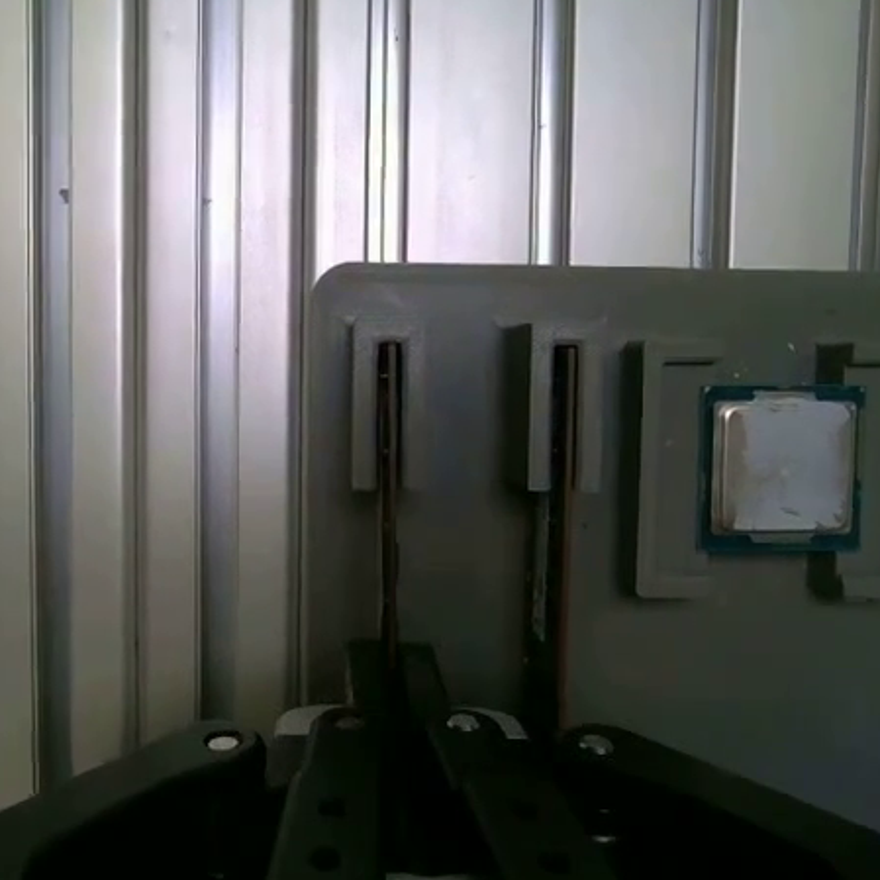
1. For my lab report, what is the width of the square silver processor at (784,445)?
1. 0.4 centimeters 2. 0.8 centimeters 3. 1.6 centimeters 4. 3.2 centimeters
4. 3.2 centimeters
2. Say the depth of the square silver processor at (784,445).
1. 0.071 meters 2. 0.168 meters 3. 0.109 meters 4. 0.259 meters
2. 0.168 meters
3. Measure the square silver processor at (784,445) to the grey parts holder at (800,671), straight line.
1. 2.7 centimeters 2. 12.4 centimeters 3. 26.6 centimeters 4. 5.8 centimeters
4. 5.8 centimeters
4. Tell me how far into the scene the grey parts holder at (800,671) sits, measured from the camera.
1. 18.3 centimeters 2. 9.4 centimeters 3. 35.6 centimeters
1. 18.3 centimeters
